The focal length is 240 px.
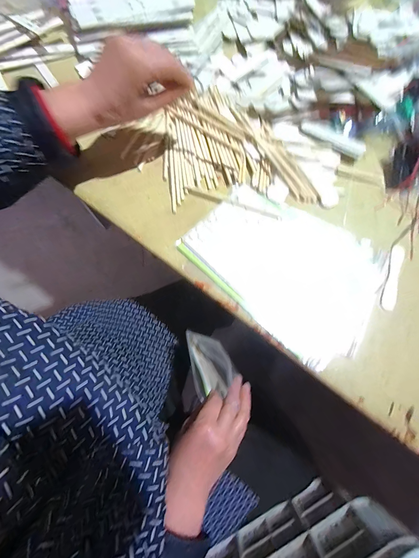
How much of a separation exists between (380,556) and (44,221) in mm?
1358

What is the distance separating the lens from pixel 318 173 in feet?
1.185

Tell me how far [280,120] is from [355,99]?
0.375ft

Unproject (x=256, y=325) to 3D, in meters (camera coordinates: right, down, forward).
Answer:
(0.059, 0.059, 0.303)

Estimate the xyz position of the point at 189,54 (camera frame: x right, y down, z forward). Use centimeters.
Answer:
(-3.4, -39.1, 41.7)

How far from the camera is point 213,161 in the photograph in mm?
366

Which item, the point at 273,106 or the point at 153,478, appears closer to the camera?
the point at 153,478

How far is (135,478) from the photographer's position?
0.634 ft

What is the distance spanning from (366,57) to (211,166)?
0.305m

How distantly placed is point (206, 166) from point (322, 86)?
8.49 inches

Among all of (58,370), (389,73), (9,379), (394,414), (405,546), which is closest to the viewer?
(9,379)

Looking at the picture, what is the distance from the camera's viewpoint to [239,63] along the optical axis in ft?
1.392

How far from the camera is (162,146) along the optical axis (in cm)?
37.5

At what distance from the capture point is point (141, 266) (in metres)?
1.099

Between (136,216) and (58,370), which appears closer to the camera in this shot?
(58,370)

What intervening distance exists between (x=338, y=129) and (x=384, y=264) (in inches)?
8.89

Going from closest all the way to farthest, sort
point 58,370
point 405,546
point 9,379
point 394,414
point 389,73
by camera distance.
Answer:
point 9,379 → point 58,370 → point 394,414 → point 405,546 → point 389,73

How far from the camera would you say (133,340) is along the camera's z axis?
44.5 centimetres

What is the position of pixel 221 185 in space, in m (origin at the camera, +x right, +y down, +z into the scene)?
(0.017, -0.140, 0.359)

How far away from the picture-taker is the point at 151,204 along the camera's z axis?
13.79 inches

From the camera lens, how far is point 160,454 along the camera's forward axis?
0.208 metres

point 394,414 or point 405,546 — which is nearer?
point 394,414

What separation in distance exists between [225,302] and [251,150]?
23.7 cm
